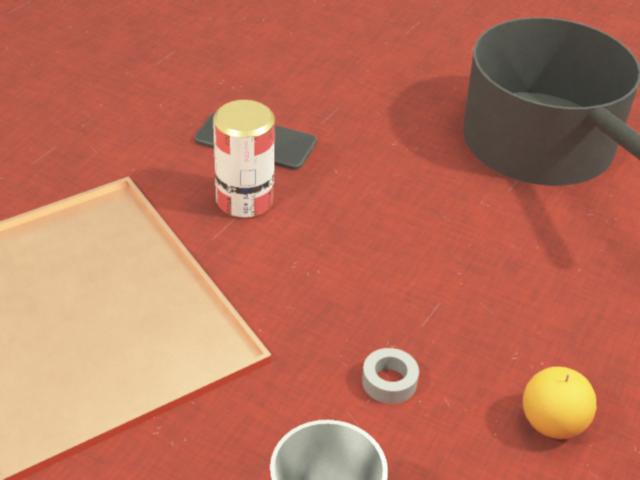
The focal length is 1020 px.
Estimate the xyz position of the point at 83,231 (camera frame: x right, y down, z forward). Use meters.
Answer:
(-0.262, -0.009, 1.126)

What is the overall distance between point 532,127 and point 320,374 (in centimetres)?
40.0

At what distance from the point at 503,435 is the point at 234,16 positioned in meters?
0.794

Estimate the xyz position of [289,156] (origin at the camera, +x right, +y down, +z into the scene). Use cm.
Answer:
(-3.7, -10.1, 123.2)

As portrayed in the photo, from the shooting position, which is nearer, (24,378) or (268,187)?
(24,378)

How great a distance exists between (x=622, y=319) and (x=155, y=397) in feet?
1.606

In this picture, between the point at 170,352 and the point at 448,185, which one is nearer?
the point at 170,352

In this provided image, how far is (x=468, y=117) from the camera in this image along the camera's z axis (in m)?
1.258

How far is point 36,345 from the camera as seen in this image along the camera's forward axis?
1.002 m

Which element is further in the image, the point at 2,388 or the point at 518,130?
the point at 518,130

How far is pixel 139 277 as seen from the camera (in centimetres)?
107.7

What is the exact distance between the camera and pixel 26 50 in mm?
1393

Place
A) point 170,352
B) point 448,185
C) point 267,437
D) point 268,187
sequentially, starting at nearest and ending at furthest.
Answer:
point 267,437 < point 170,352 < point 268,187 < point 448,185

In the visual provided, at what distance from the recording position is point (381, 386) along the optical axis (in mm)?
962

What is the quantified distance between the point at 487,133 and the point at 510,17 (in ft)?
1.200

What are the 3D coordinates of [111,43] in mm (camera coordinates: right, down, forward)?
(-291, -274, 1415)

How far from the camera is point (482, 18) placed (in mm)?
1509

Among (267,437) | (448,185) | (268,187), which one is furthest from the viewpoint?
(448,185)

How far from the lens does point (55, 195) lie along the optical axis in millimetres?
1173

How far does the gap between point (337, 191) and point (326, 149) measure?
0.081 m

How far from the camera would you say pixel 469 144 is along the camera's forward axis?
126.9 centimetres

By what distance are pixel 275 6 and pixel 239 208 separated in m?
0.480

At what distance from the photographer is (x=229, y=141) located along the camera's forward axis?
3.556ft
